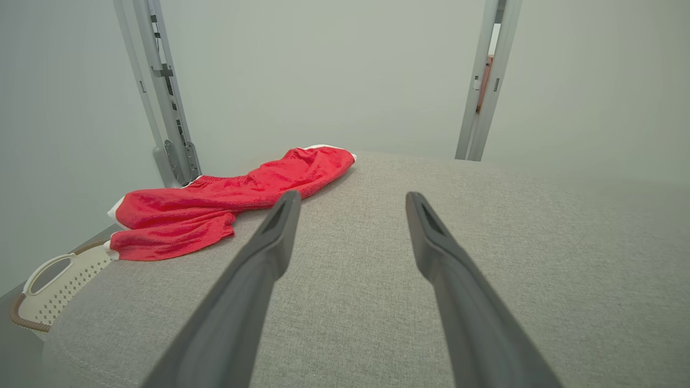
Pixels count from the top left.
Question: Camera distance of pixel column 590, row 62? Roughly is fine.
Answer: 653 mm

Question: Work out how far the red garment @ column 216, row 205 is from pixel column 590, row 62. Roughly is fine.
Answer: 929 mm

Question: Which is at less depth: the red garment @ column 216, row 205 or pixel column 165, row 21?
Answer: the red garment @ column 216, row 205

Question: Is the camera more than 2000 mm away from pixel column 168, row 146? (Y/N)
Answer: N

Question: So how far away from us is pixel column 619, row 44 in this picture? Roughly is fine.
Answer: 622 mm

